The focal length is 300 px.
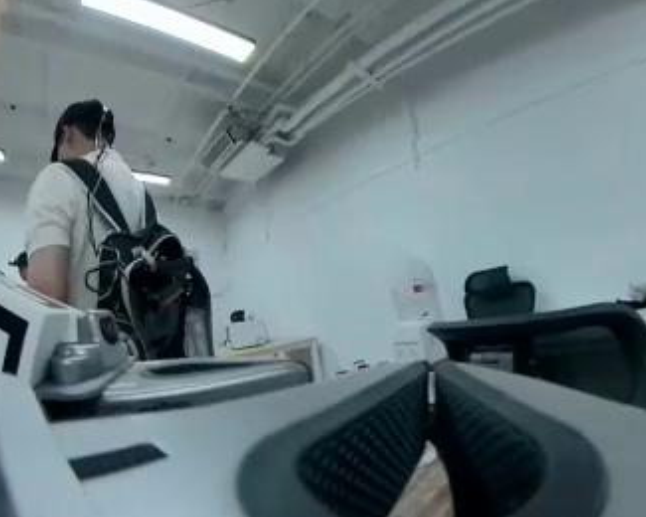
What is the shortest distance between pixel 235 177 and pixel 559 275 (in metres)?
3.86

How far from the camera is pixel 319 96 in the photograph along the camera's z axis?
2.41 metres

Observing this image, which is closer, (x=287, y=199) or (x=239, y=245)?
(x=287, y=199)

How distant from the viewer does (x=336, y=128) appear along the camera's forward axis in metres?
3.10

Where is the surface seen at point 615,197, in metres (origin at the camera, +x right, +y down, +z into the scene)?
(1.599, -0.296, 1.111)

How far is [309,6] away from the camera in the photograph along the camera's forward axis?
167.8cm

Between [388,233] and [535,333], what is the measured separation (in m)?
2.26

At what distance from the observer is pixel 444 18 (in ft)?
4.92

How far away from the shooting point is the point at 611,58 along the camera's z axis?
1.00m

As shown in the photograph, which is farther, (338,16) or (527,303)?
(338,16)

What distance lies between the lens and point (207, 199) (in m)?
5.32

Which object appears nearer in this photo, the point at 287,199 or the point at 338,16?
the point at 338,16

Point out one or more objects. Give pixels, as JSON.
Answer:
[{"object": "chair", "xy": [563, 344]}]

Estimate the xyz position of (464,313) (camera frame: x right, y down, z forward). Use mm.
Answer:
(959, 414, 1946)

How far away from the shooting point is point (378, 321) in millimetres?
2596

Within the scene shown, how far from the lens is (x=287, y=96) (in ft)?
9.63

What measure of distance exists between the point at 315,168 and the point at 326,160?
0.695ft

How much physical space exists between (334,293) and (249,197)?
2.39 meters
